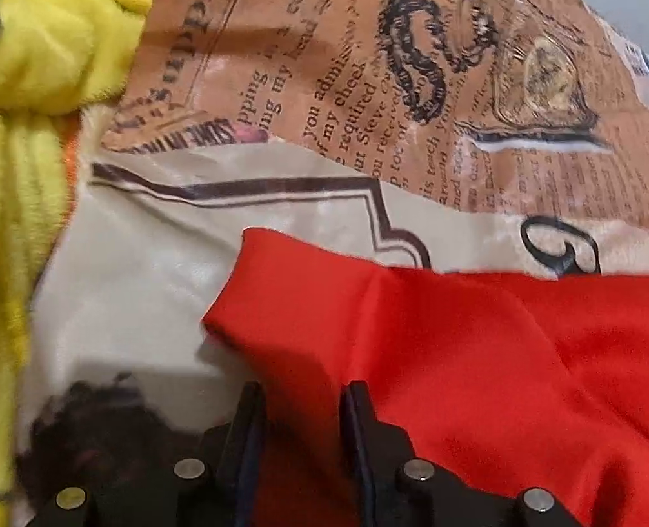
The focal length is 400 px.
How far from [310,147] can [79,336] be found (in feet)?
0.432

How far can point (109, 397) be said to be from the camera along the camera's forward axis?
11.8 centimetres

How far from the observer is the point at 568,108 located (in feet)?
0.819

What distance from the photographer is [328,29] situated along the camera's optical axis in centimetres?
16.1

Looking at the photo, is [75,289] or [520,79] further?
[520,79]

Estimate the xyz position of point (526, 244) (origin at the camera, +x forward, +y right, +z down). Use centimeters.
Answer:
(21.0, 11.7, -1.3)

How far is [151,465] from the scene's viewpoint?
0.378ft

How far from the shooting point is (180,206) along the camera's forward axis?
0.504ft

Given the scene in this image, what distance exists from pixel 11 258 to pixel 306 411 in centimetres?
10.5

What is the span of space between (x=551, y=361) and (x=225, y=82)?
0.175 metres

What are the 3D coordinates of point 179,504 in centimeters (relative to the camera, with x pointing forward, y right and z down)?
(6.0, -2.7, 4.5)

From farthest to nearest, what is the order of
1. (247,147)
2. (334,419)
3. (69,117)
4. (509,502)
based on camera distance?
(247,147) → (69,117) → (334,419) → (509,502)

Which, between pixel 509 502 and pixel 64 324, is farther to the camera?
pixel 64 324

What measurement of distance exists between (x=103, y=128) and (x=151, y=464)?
0.441ft

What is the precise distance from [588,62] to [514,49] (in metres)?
0.136

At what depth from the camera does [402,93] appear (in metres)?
0.195

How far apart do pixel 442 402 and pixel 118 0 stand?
0.197 meters

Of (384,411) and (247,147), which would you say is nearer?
(384,411)

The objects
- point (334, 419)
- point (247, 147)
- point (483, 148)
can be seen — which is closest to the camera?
point (334, 419)

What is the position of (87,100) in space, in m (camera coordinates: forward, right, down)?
(0.134, -0.098, -0.071)

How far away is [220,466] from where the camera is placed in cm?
7.4

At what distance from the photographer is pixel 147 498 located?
6.0cm

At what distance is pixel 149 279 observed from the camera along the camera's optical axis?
139mm
